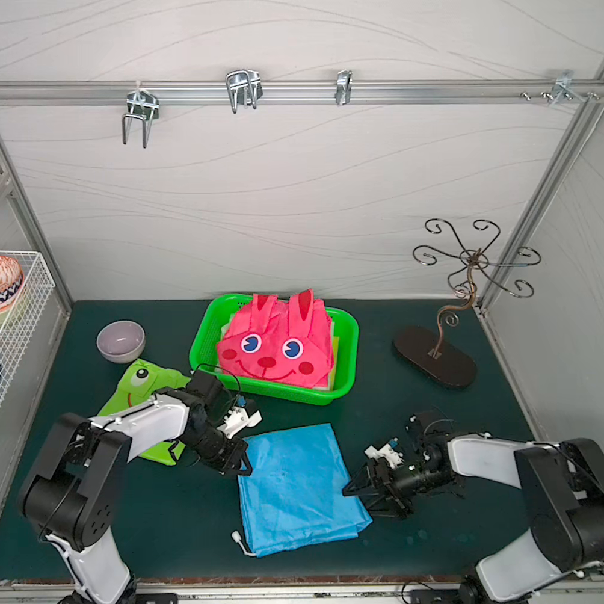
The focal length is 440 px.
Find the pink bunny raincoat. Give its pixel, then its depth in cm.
(289, 341), 103.6 cm
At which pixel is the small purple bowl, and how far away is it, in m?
(120, 342), 1.108 m
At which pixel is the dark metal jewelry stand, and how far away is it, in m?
(422, 353), 1.106 m
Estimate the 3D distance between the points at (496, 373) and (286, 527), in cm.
66.2
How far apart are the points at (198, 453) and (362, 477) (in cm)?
31.4
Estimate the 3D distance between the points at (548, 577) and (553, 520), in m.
0.125
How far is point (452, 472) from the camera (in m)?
0.692
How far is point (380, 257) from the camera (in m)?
1.172
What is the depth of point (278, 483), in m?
0.883
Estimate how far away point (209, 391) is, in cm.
79.2
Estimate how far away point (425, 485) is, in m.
0.774
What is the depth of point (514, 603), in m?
0.664
